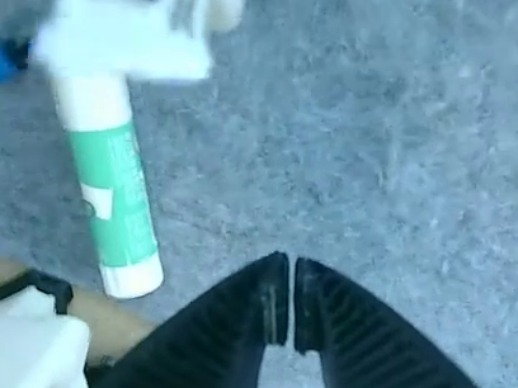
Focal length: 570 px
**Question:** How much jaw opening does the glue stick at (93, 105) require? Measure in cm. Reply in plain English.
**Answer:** The glue stick at (93, 105) measures 2.1 centimeters across.

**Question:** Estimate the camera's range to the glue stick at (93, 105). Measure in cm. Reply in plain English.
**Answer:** The glue stick at (93, 105) sits 18.1 centimeters from the camera.

